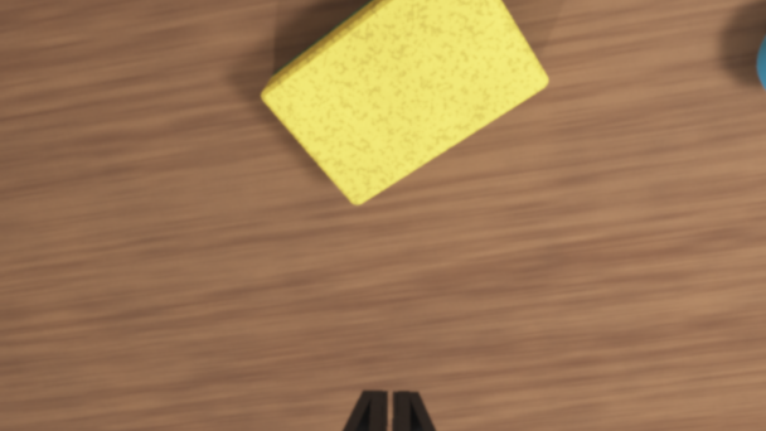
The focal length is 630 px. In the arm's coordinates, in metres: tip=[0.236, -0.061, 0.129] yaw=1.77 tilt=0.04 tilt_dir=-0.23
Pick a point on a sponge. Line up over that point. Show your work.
Sponge: at (406, 74)
Spot straight below the gripper: (405, 56)
Error right in the picture ≈ 0.001 m
Error up in the picture ≈ -0.007 m
Picture right, in the arm's axes = (cos(yaw), sin(yaw)) = (cos(1.77), sin(1.77)) = (-0.198, 0.980)
Picture up, in the arm's axes = (-sin(yaw), cos(yaw)) = (-0.980, -0.198)
Move = error right × picture right + error up × picture up = 0.001 × (-0.198, 0.980) + (-0.007) × (-0.980, -0.198) = (0.007, 0.002) m
Goal = tip + move = (0.236, -0.061) + (0.007, 0.002) = (0.243, -0.059) m
Distance to move = √(0.007² + 0.002²) = 0.007 m
Lined up to begin with (within 0.02 m)? 0.007 < 0.02, so yes
